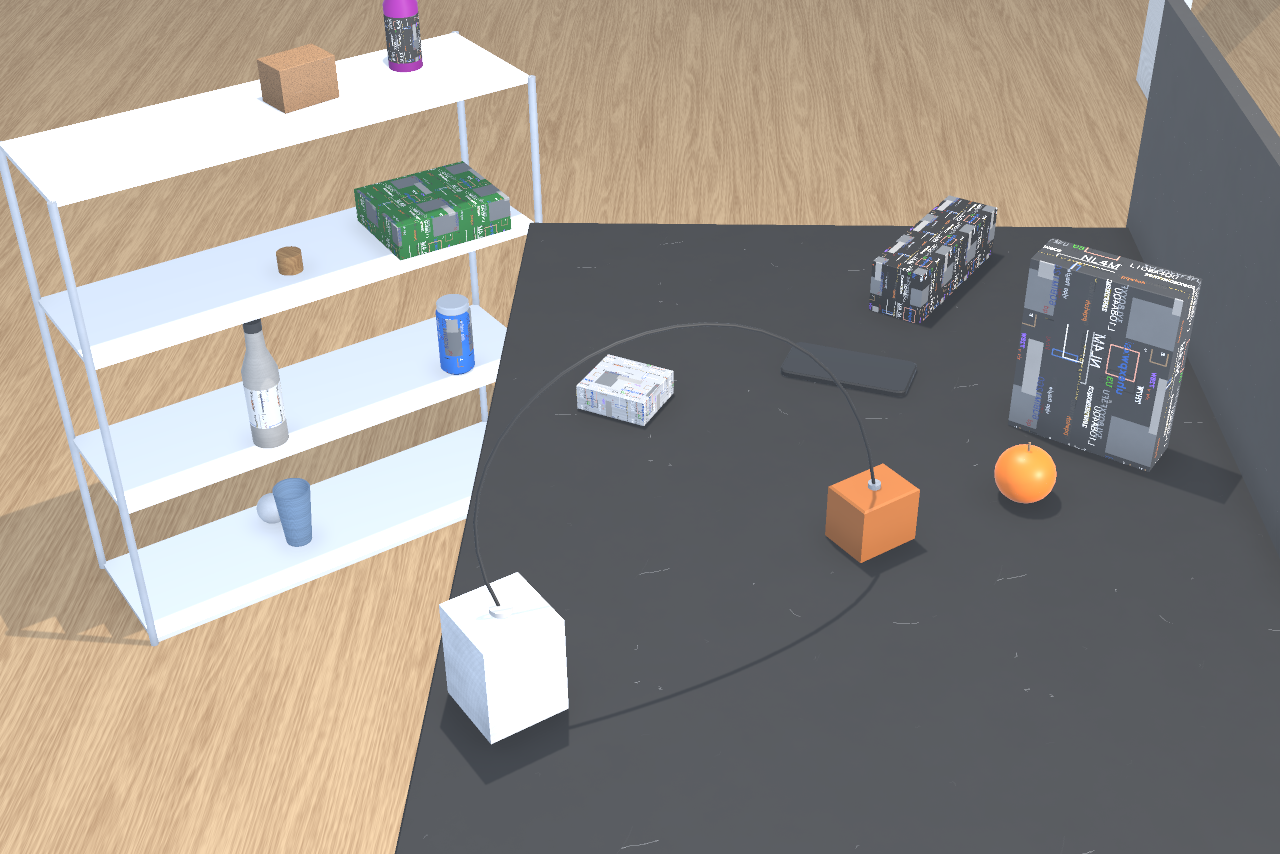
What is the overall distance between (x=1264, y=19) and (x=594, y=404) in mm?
4114

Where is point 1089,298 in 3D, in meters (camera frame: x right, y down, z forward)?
(0.460, -0.131, 1.663)

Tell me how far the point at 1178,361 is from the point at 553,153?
289.6cm

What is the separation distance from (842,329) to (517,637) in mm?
769

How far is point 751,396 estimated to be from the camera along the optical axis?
1851mm

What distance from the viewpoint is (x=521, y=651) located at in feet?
4.469

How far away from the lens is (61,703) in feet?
8.616

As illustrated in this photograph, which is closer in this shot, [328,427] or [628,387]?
[628,387]

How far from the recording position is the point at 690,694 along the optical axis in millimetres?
1447

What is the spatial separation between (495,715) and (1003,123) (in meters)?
3.497

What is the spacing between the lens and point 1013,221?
4.011m

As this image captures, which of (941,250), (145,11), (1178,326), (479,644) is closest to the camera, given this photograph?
(479,644)

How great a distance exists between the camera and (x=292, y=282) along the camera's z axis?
104.25 inches

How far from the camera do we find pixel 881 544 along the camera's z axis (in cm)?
160.0

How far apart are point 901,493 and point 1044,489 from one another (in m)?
0.167

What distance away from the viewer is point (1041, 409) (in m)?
1.761

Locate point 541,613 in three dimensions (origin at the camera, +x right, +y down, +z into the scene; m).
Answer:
(-0.083, 0.158, 1.379)

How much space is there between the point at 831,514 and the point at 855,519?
0.127 ft

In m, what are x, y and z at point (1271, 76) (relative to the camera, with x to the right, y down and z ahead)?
(1.851, -1.028, 4.769)

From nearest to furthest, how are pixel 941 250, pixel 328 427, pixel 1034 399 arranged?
pixel 1034 399 → pixel 941 250 → pixel 328 427

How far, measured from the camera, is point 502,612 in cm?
137.3

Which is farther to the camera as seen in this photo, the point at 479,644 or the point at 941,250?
the point at 941,250

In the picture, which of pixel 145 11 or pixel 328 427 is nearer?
pixel 328 427
